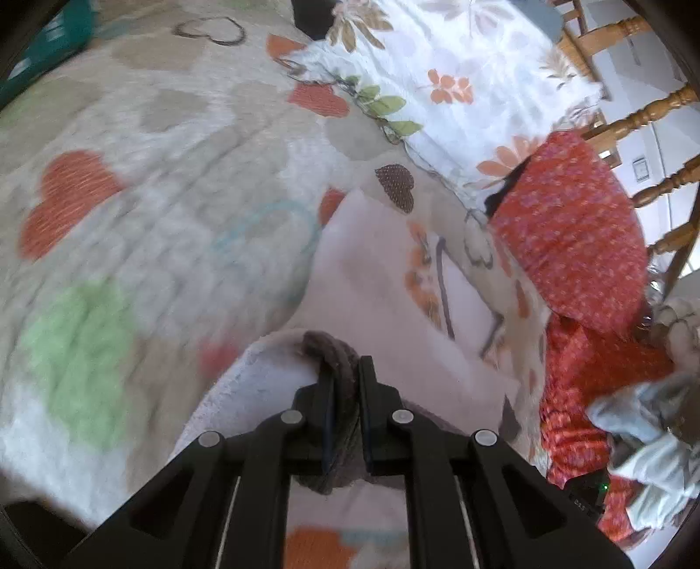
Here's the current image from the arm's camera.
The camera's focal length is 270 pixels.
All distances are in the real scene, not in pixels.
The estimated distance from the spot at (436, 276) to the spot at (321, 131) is 226 mm.
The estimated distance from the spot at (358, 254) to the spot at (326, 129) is 166 mm.
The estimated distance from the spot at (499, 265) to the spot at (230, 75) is 539 mm.
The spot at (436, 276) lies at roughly 322 mm from the camera.
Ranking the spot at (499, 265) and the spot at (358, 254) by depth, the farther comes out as the spot at (499, 265).
